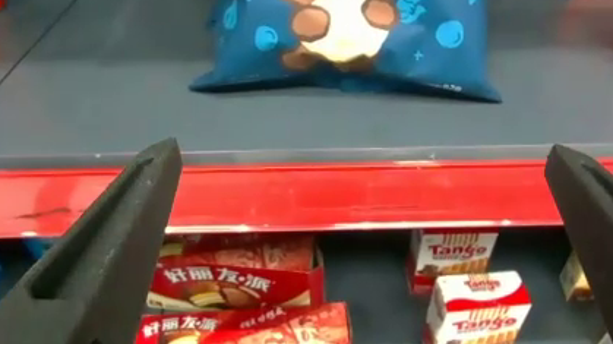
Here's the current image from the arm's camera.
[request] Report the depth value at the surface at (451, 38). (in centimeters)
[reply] 29.0 centimeters.
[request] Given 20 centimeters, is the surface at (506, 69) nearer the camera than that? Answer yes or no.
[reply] No.
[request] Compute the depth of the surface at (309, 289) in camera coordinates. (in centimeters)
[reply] 61.1 centimeters.
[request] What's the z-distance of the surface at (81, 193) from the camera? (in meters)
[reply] 0.287 meters.
